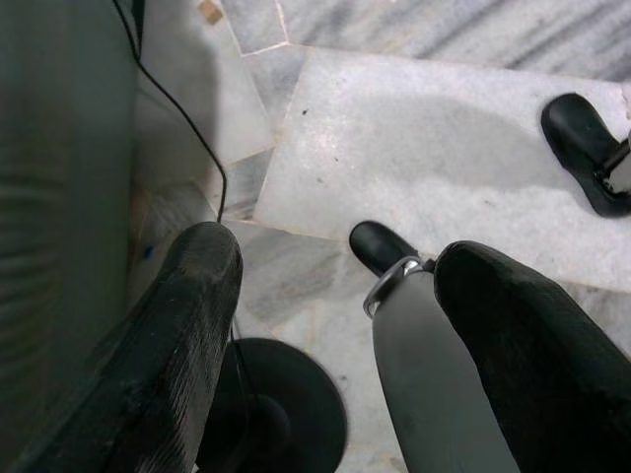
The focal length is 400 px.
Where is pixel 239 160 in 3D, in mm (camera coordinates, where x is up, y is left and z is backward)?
(122, 127, -638)

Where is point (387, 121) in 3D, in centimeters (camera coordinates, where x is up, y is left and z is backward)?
(17.5, -10.5, -60.8)

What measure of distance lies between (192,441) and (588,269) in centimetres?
69.0

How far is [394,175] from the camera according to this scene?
24.25 inches

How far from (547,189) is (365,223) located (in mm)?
277

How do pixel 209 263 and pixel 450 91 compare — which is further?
pixel 450 91

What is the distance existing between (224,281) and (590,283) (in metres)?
0.685

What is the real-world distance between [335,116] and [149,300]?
585 millimetres

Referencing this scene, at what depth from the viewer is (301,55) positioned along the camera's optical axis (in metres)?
0.609

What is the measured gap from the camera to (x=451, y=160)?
606 mm

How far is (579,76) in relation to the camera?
1.889ft

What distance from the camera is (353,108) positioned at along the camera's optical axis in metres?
0.611

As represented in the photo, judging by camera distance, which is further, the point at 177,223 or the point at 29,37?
the point at 177,223

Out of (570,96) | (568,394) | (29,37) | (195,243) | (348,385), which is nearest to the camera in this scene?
(568,394)

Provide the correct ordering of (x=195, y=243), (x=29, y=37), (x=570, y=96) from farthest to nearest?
(x=570, y=96) > (x=29, y=37) > (x=195, y=243)

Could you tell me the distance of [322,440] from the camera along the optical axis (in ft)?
2.182

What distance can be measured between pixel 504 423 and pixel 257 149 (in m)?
0.598

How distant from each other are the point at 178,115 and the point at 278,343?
40.1 centimetres

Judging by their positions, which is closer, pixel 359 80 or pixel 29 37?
pixel 29 37

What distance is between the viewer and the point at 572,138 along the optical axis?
0.560m

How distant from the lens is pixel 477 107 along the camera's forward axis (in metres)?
0.594

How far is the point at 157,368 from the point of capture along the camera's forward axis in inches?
2.17

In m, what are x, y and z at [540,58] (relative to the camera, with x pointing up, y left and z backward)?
(0.259, -0.321, -0.578)
